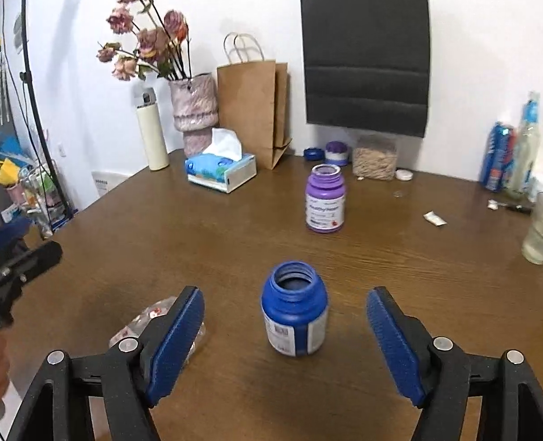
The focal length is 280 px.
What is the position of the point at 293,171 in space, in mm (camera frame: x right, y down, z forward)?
(52, -117, 643)

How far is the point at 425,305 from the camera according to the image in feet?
0.977

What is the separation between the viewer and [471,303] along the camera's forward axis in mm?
284

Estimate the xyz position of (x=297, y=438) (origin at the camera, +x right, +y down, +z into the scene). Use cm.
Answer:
(2.0, 19.9, 19.2)

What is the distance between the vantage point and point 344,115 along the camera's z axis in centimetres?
50.6

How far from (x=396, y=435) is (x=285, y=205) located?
0.423 meters

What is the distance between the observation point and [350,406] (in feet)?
0.697

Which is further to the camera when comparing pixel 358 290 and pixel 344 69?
pixel 344 69

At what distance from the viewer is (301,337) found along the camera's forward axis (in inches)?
9.52

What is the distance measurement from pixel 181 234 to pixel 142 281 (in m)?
0.120

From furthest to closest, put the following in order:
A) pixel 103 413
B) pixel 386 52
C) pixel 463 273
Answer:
1. pixel 386 52
2. pixel 463 273
3. pixel 103 413

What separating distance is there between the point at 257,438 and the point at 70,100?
1574 mm

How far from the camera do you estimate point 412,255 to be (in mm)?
375

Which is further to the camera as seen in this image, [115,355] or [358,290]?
[358,290]

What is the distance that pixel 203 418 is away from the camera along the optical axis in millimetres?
213

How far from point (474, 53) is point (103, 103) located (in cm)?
131.5

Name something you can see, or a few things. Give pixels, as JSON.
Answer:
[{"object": "cup", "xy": [142, 321]}]

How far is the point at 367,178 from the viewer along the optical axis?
0.588 m
